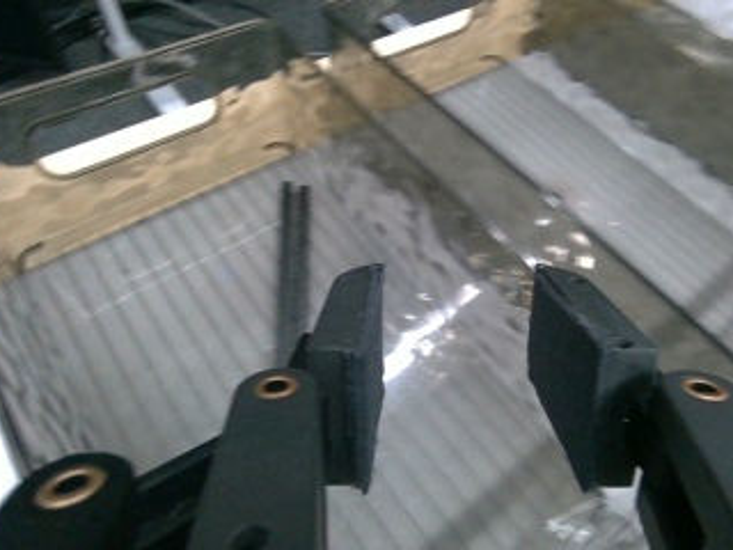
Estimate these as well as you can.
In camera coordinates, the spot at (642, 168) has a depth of 302 mm.
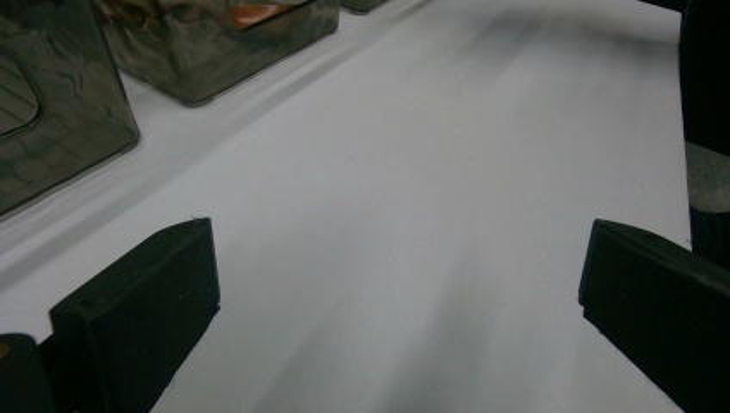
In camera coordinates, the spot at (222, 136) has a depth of 199 mm.
